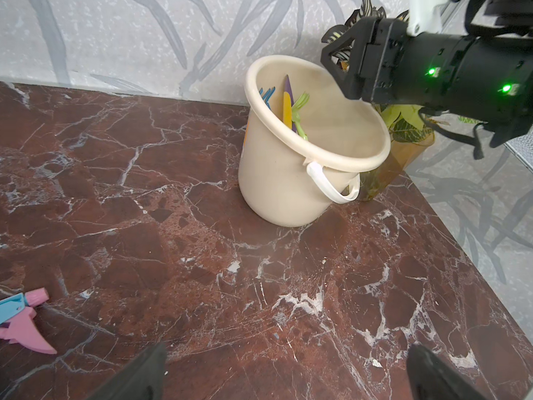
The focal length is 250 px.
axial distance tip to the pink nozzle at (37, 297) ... 13 centimetres.
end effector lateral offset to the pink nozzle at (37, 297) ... 25 centimetres left.
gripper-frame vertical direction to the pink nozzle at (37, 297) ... Down.
